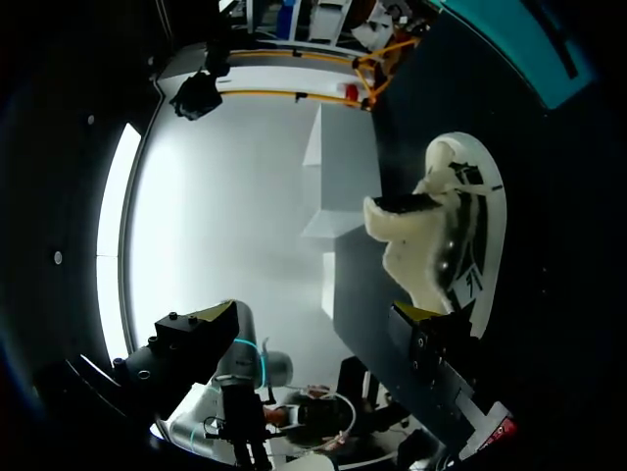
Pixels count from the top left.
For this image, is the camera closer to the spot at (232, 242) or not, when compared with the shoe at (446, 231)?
no
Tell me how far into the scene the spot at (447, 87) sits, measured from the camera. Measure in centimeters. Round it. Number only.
20
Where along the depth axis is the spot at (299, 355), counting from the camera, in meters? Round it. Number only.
1.49
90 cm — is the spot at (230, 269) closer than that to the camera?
no
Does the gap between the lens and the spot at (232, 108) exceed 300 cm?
no
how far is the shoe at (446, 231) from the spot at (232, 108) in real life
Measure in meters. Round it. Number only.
2.26
